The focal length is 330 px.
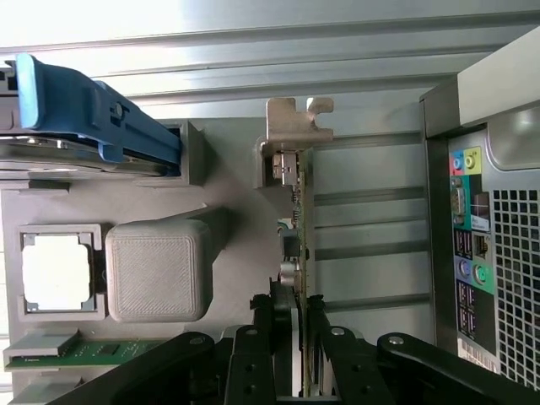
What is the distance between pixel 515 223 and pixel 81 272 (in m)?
0.257

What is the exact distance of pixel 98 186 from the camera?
9.10 inches

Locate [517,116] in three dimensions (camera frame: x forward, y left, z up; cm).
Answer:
(17.2, -13.0, 4.7)

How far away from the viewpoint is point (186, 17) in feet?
0.762

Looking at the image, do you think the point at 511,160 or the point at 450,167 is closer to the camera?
the point at 511,160

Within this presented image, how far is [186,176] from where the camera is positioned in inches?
7.60

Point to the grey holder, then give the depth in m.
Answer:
[229, 169], 0.234 m

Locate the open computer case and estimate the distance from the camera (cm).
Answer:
(486, 252), 19.3 cm

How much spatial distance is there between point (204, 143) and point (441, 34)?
0.610 feet

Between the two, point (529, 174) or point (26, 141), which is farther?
point (529, 174)

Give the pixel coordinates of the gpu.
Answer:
(298, 211)

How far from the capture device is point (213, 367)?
0.315 feet

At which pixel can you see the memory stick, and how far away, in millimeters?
(101, 351), 221 millimeters

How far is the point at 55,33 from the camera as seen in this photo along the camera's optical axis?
23.2 cm

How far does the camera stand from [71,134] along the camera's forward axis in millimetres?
90

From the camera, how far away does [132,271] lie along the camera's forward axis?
0.307 ft

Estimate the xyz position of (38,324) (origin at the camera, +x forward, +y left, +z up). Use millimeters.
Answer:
(230, 162, -83)

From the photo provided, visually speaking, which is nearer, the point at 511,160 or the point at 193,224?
the point at 193,224

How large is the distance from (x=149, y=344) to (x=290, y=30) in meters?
0.241

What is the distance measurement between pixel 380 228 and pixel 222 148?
0.127m

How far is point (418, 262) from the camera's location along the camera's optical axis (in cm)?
24.3
